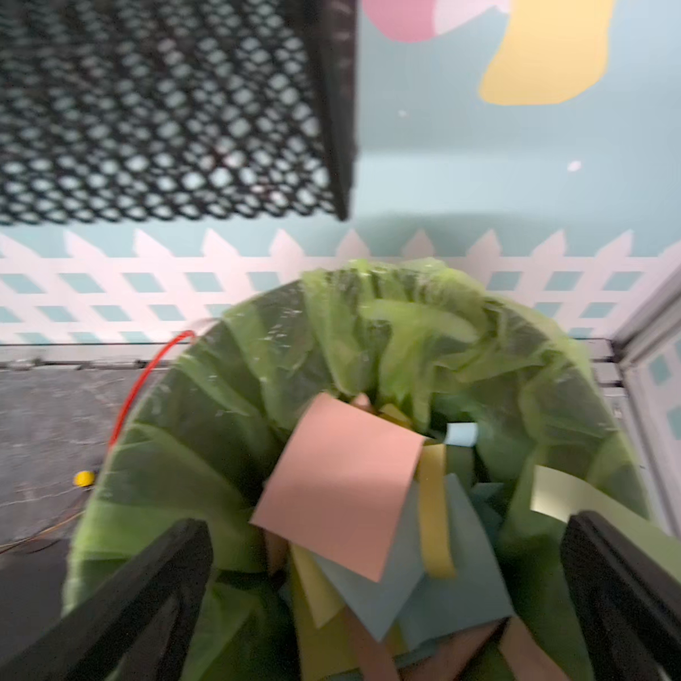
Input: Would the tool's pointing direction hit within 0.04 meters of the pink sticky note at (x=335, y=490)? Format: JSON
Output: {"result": false}
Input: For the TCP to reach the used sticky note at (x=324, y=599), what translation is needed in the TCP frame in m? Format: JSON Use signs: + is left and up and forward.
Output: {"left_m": 0.035, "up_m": -0.130, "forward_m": 0.064}
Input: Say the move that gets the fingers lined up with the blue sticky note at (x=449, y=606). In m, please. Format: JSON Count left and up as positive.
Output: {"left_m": -0.036, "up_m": -0.150}
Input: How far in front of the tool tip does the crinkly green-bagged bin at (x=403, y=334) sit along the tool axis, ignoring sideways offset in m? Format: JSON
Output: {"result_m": 0.121}
